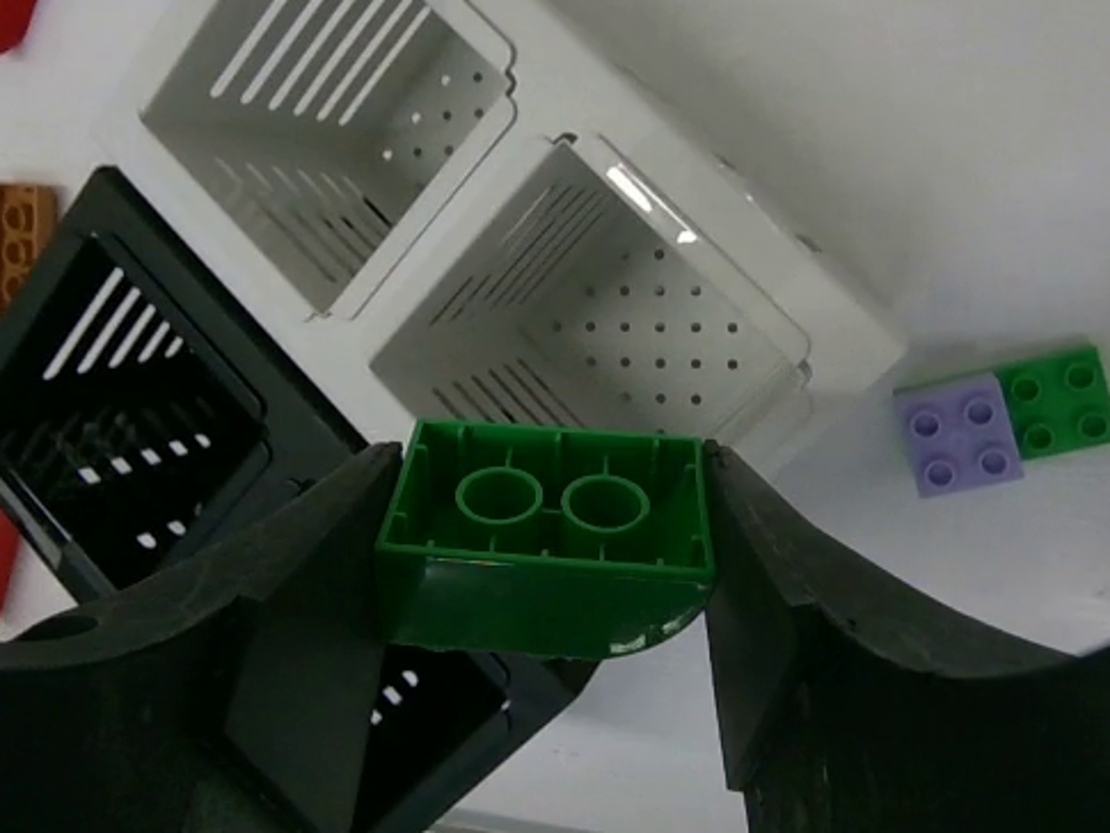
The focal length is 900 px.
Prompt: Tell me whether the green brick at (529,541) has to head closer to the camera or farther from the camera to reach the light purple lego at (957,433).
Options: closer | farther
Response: farther

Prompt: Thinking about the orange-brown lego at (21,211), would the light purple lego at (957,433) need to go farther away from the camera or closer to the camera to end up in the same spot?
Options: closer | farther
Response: farther

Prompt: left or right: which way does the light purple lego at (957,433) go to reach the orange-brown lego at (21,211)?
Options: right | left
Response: left

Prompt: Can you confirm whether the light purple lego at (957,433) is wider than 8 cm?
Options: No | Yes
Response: No

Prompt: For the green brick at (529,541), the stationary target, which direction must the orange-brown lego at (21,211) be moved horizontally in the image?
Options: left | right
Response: right

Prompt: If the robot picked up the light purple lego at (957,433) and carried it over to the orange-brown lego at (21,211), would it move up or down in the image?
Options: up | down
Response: up

